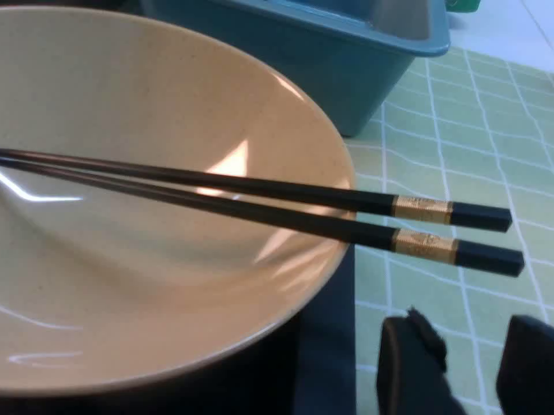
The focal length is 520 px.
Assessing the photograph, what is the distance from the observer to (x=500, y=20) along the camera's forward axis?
661 millimetres

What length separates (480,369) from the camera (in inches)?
10.47

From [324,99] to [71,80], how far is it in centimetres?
18.0

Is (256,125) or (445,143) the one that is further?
(445,143)

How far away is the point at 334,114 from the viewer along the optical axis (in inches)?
15.04

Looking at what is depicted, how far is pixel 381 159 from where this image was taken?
38.7cm

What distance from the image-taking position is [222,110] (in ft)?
0.849

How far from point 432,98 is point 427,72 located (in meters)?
0.049

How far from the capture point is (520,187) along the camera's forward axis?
1.297 feet

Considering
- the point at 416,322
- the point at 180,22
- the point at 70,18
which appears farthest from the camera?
the point at 180,22

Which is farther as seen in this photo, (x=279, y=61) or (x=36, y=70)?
(x=279, y=61)

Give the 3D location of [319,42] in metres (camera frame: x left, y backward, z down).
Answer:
(-0.027, -0.330, -0.103)

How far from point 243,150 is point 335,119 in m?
0.153

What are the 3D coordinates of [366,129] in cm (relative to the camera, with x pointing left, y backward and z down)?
(-7.0, -41.4, -6.1)

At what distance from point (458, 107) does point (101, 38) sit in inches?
13.06

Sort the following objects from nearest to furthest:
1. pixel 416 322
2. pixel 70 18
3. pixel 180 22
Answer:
pixel 416 322 → pixel 70 18 → pixel 180 22

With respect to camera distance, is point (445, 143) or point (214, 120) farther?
point (445, 143)

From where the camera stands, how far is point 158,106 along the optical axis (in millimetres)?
265

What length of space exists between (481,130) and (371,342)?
0.260m

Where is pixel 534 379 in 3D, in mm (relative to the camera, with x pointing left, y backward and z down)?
(-54, -111, 36)

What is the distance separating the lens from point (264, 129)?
0.245m

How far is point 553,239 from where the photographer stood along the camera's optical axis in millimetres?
355

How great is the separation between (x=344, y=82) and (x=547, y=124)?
23.4 cm
